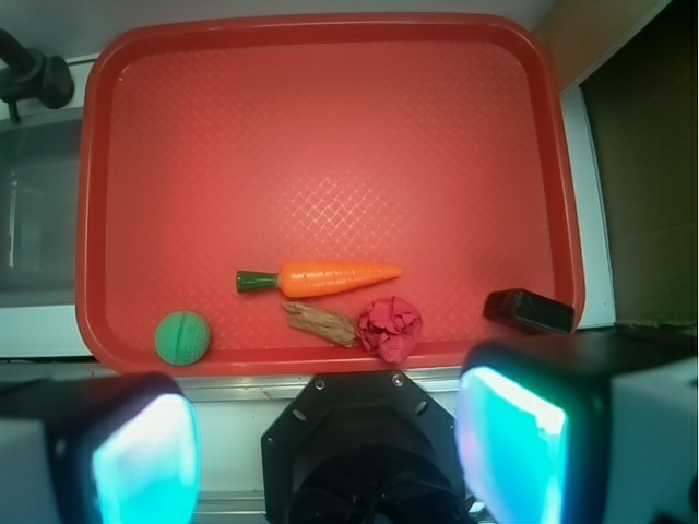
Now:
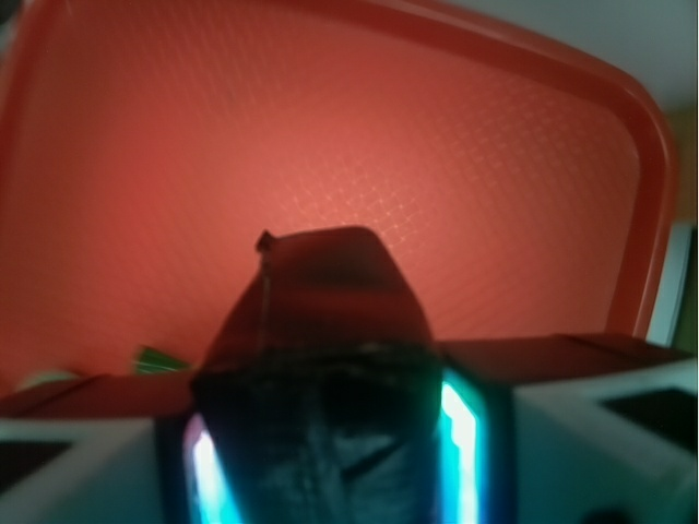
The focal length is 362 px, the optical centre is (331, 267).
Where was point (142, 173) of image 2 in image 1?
[205, 167]
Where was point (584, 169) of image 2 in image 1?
[488, 84]
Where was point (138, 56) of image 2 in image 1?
[182, 97]
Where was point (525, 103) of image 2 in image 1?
[435, 56]
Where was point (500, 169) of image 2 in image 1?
[434, 99]
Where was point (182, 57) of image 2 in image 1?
[212, 90]
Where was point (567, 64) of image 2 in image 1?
[452, 24]
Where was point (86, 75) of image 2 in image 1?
[149, 117]
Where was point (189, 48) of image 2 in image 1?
[214, 83]
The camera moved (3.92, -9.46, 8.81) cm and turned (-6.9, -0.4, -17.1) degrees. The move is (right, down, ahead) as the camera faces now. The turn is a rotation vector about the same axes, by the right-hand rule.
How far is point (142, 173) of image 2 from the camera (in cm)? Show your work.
Match in image 1: (205, 167)
Lens distortion: small
Without the rotation = (205, 167) rotated by (6.9, 0.4, 17.1) degrees = (245, 85)
Shift in x = 245 − 142 = 103 px
Pixels from centre = 245 − 331 = -86 px
Depth = (focal length × move right − pixels from centre × move ahead) / shift = (362 × 3.92 − (-86) × 8.81) / 103 = (1419.04 − (-757.66)) / 103 = 2176.7 / 103 = 21.1 cm
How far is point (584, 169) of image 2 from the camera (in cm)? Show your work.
Match in image 1: (488, 84)
Lens distortion: too large to triangulate
Estimated depth ≈ 20.8 cm
